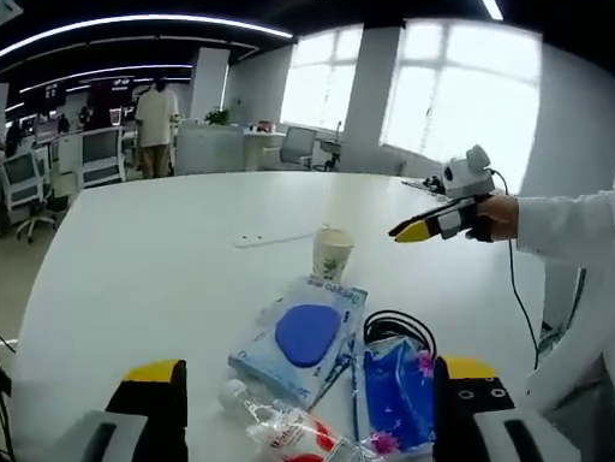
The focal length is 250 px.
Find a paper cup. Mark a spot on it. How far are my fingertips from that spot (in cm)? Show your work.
Where the fingertips would meet: pixel (306, 348), depth ≈ 12.4 cm
Paper cup: pixel (333, 243), depth ≈ 41.8 cm
Forward = object depth - fingertip depth = 41.8 - 12.4 = 29.4 cm
Right of the fingertips ≈ 3.9 cm
Down from the fingertips ≈ -6.1 cm
Total distance = sqrt(forward^2 + right^2 + down^2) = sqrt(29.4^2 + 3.9^2 + (-6.1)^2) = 30.3 cm
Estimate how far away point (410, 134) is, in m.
2.499
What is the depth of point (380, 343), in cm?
27.3
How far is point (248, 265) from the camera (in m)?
0.450
